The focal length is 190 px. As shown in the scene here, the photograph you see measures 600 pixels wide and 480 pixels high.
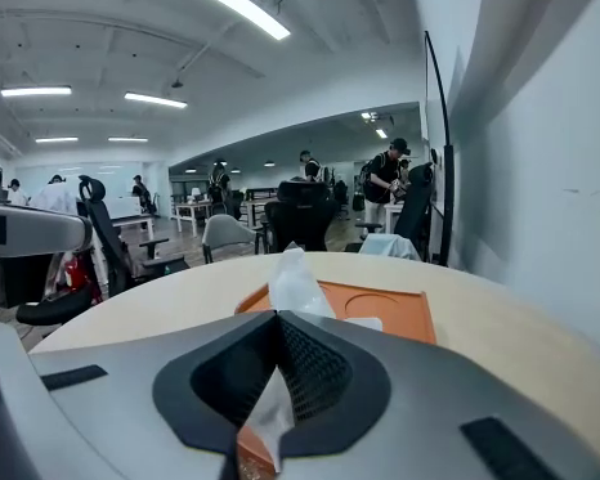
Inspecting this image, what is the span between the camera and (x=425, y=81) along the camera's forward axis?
1.900 m

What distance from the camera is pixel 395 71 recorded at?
2029 millimetres

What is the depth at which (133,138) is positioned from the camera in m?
3.982

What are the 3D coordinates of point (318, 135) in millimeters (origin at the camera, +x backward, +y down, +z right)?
(-4524, -2638, 516)

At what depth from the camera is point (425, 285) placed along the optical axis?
46.6 cm

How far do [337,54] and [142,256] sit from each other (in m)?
3.759

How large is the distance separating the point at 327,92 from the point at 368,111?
75.0 centimetres

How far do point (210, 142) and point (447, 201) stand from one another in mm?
5146

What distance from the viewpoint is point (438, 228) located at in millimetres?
2141

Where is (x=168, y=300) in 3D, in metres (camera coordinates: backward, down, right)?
(-0.404, 0.154, -0.311)

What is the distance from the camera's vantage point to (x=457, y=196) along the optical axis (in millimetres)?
1714

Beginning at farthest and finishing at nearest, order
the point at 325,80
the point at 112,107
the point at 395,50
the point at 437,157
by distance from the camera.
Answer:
the point at 112,107 → the point at 325,80 → the point at 395,50 → the point at 437,157

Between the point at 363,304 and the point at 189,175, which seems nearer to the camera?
the point at 363,304

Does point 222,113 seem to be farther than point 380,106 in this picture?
Yes

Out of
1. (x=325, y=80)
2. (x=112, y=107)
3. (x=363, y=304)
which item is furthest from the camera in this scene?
(x=112, y=107)

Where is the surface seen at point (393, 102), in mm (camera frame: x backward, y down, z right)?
(-2219, -1885, 1368)

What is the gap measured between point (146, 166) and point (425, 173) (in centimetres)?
657.9

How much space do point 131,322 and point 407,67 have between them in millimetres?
3557

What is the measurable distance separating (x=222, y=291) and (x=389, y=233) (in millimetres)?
2062

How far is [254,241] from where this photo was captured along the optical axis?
5.583 feet

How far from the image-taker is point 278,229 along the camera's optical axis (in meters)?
1.405

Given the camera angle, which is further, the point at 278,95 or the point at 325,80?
the point at 278,95

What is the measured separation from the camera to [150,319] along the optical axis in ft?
1.079
